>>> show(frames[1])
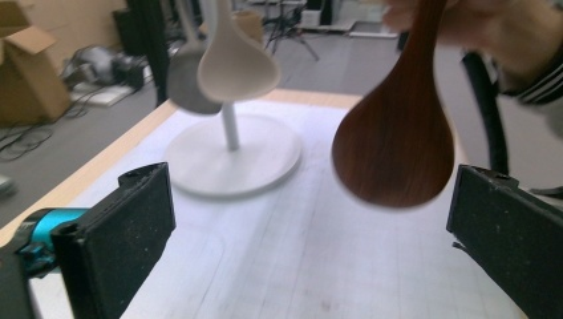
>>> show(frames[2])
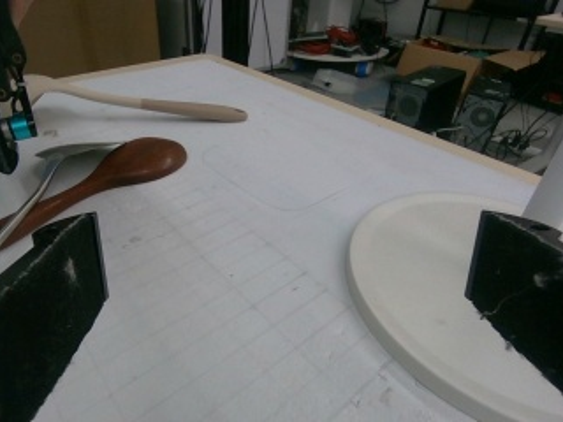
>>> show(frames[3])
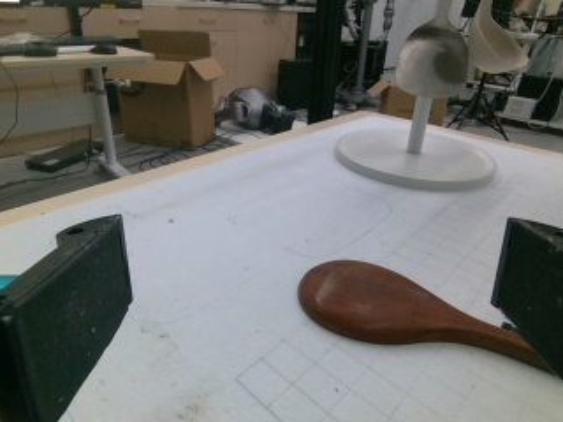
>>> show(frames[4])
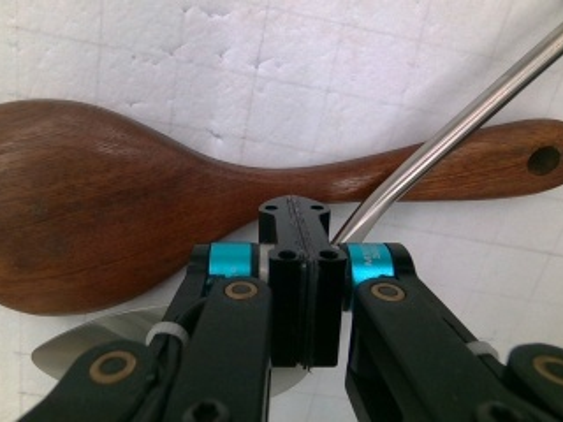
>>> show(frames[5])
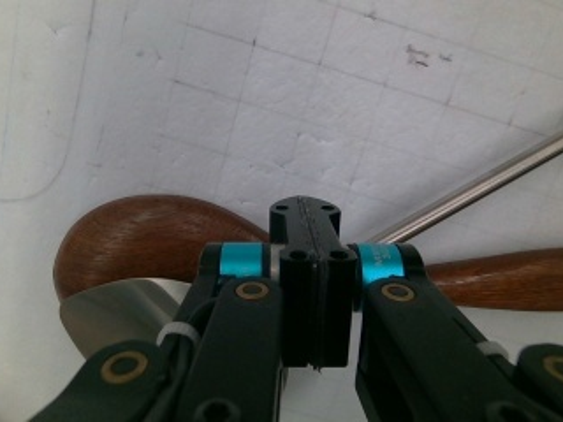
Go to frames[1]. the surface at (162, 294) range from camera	10.7 inches.
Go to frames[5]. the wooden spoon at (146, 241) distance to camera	5.3 inches.
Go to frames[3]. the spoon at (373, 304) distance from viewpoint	9.6 inches.
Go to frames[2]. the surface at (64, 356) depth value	2.7 inches.
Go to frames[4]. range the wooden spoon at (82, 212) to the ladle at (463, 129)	4.7 inches.
